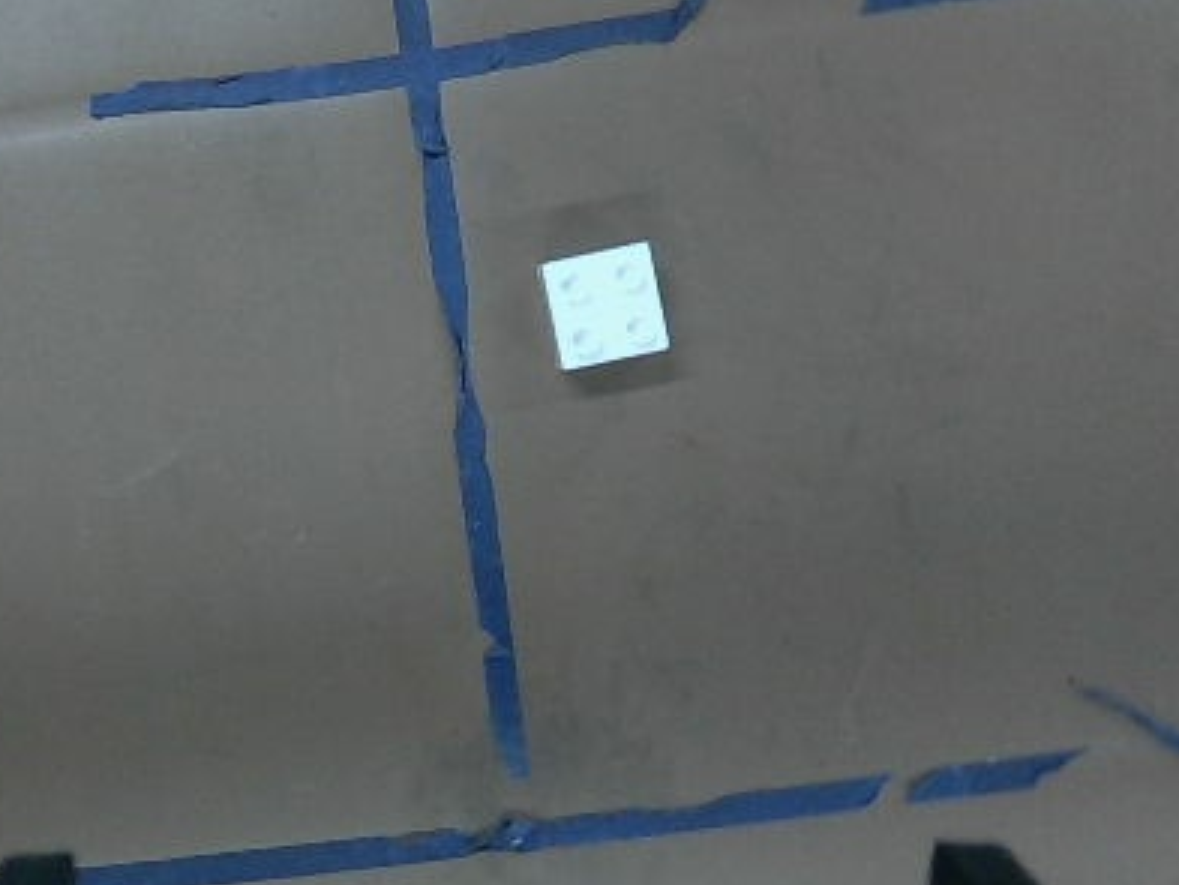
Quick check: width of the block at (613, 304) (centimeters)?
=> 3 centimeters
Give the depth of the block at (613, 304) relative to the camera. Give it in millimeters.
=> I'd estimate 408 millimeters.
